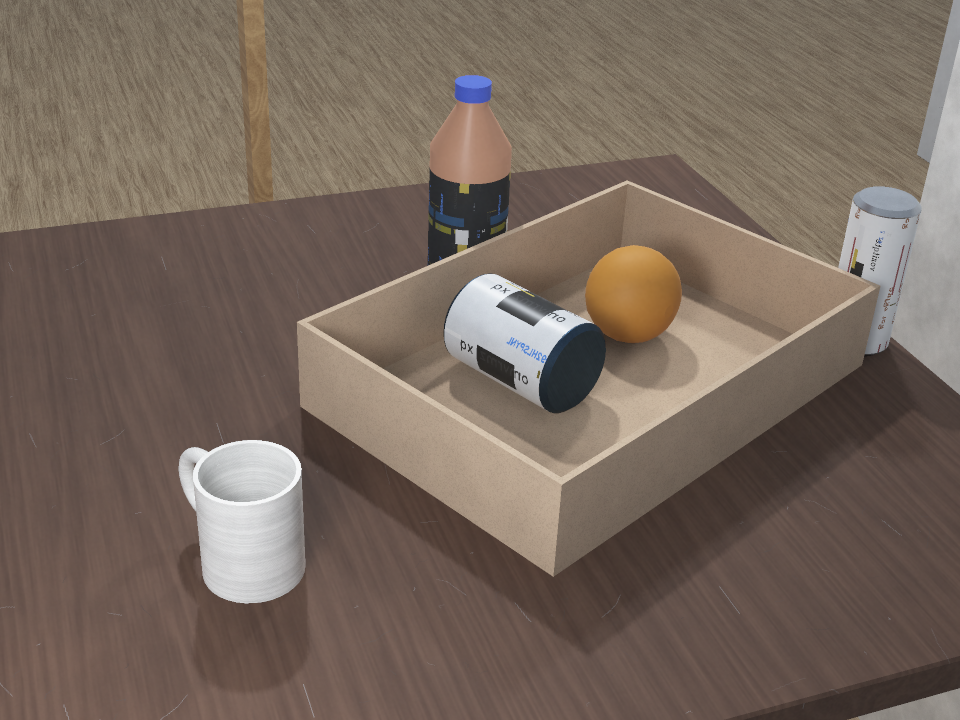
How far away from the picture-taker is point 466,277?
106.2 centimetres

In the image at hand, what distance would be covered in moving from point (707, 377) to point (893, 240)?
180 millimetres

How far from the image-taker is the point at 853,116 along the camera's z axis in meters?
3.960

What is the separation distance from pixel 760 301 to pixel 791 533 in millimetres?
288

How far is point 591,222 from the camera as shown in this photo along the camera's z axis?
1.159 metres

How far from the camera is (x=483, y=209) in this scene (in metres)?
1.089

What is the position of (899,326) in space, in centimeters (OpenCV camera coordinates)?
(54.4, -4.3, 168.3)

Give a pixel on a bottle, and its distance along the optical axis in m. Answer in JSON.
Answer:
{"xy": [468, 174], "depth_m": 1.070}

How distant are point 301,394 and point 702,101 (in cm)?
325.2

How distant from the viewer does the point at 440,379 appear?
102.3 centimetres

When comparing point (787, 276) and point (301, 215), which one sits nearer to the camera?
point (787, 276)

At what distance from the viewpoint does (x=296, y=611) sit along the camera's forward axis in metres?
0.802

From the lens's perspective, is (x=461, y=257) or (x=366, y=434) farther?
(x=461, y=257)

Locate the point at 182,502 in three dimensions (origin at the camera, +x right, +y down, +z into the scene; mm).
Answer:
(-203, 97, 887)

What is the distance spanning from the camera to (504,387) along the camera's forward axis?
1017mm

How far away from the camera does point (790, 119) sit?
3919mm

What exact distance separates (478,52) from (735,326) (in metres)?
3.363

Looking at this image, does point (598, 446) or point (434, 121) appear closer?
point (598, 446)
